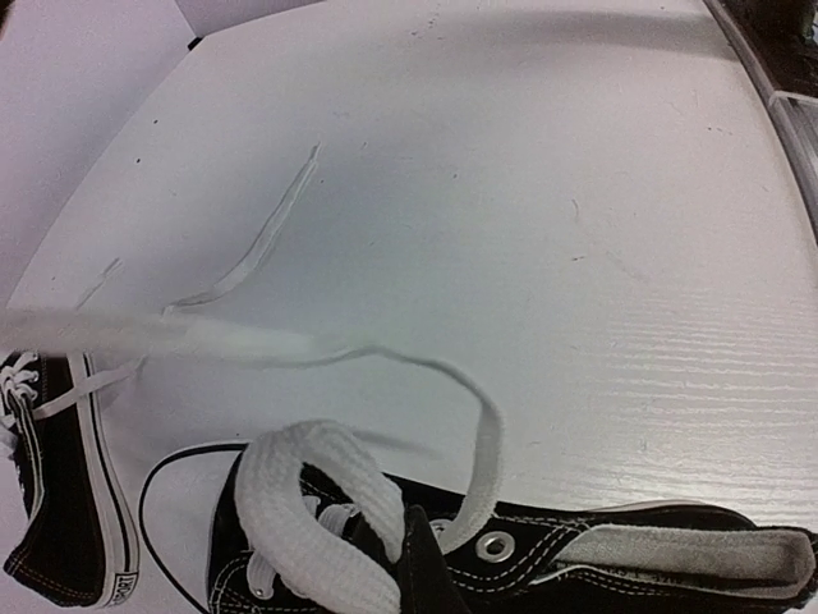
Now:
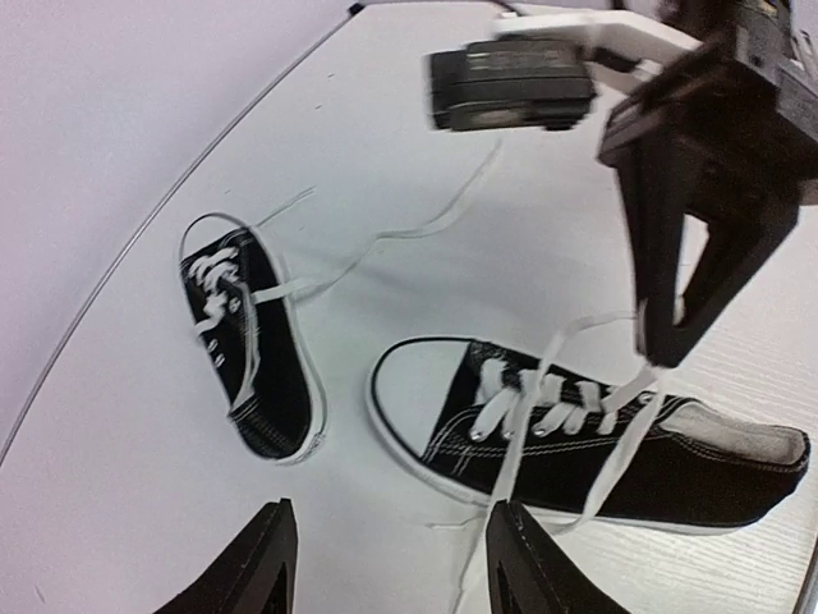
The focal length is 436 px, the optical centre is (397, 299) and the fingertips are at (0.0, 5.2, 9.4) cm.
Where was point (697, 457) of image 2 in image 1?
[623, 595]
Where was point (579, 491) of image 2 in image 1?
out of view
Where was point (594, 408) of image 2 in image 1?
[399, 553]
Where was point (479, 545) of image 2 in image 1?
out of view
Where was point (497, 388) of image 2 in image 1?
[261, 530]
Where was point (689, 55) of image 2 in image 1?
out of view
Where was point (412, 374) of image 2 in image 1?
[173, 507]
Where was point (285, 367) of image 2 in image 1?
[73, 496]
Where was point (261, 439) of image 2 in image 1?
[45, 592]
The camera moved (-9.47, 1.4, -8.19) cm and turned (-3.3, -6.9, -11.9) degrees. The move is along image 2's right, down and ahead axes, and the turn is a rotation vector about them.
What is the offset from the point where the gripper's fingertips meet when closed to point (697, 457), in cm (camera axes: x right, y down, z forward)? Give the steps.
Same point in image 1: (623, 595)
Lens distortion: too large to triangulate
Depth ~ 17.6 cm
Right of the camera ~ 15.3 cm
Down from the camera ~ 8.0 cm
Offset = (right, down, depth) - fingertips = (15.3, 8.0, 17.6) - (0.0, 5.2, 9.4) = (15.3, 2.8, 8.2) cm
Between the fingers? no
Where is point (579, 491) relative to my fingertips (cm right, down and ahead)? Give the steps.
Same point in image 1: out of view, so can't triangulate
Depth ~ 19.5 cm
Right of the camera ~ 9.3 cm
Down from the camera ~ 9.8 cm
Offset = (right, down, depth) - fingertips = (9.3, 9.8, 19.5) - (0.0, 5.2, 9.4) = (9.3, 4.6, 10.1) cm
Between the fingers? no
